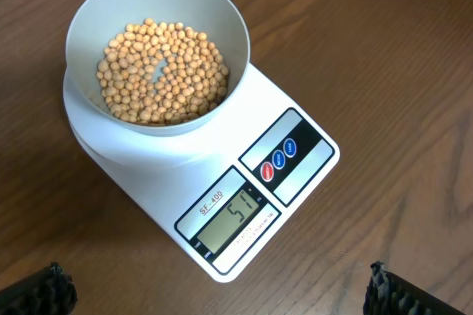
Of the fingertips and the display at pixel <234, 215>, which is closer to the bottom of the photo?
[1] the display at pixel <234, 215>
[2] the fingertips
2
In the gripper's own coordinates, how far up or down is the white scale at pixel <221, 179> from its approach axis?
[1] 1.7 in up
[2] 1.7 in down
2
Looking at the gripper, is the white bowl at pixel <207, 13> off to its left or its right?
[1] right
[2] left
2
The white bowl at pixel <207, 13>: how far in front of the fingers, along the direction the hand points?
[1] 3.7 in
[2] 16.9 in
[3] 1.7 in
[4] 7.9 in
4
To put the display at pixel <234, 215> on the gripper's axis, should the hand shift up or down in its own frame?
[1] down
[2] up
1
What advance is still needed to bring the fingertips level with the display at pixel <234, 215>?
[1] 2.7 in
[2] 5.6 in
2
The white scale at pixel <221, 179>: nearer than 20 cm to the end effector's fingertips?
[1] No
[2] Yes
2
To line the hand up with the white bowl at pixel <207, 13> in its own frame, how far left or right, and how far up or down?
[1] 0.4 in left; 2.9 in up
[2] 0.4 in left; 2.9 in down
1
